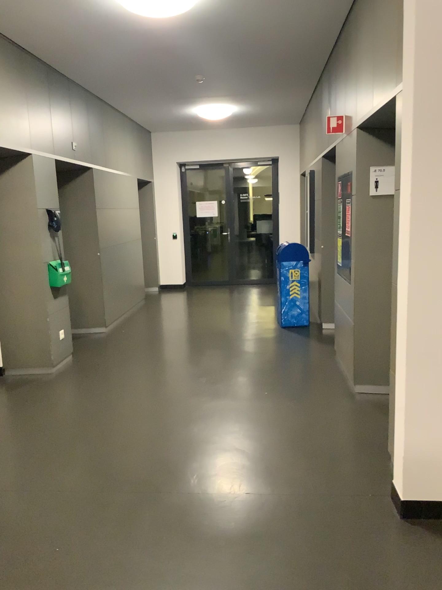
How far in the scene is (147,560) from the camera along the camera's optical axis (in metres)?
2.18

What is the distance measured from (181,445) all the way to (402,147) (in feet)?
7.27

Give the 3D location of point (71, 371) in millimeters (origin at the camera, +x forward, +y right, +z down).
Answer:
(4719, -1430, 793)

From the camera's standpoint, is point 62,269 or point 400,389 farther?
point 62,269

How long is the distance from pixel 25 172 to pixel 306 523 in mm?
3763

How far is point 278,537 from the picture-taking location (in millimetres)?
2277

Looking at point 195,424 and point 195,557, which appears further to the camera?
point 195,424

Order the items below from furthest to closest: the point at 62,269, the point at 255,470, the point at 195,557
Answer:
the point at 62,269, the point at 255,470, the point at 195,557

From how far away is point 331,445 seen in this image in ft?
10.3

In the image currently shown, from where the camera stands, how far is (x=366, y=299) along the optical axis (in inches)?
154

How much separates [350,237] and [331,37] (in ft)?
5.87

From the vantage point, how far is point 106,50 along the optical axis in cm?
439

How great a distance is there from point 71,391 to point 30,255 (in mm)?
1367

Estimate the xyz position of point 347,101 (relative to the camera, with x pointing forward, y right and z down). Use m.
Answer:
(3.85, 1.00, -1.47)

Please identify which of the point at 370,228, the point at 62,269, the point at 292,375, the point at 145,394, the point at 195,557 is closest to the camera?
the point at 195,557

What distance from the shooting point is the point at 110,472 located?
289cm

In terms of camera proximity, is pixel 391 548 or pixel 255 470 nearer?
pixel 391 548

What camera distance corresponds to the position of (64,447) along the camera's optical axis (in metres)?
3.23

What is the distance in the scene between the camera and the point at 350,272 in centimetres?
388

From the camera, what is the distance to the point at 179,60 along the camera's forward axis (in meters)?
4.77

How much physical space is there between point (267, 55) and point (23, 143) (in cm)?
242

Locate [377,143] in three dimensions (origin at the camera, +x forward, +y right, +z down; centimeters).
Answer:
(357, 115, -106)

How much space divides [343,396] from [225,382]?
1020mm
